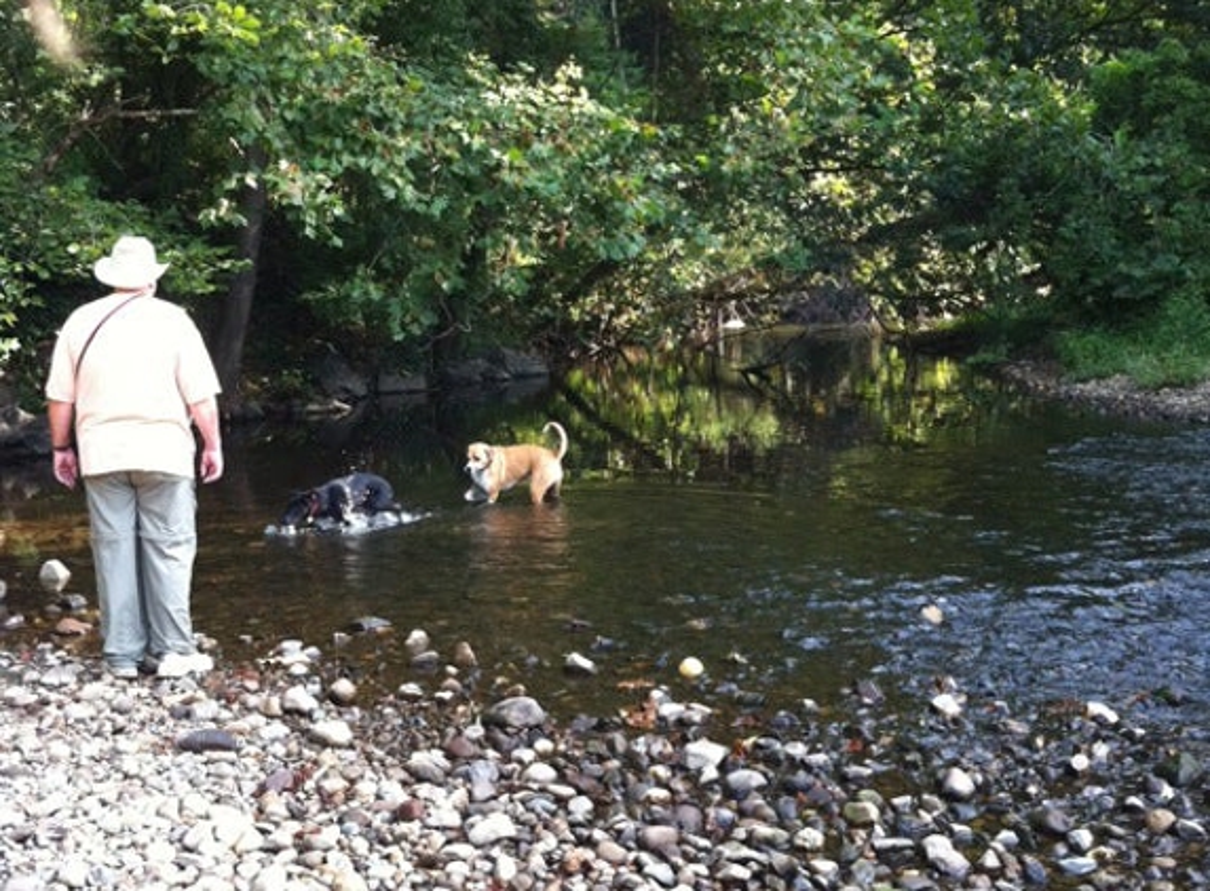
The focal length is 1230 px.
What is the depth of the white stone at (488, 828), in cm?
497.1
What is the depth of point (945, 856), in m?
4.85
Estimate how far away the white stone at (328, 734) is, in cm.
594.5
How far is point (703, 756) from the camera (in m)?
5.76
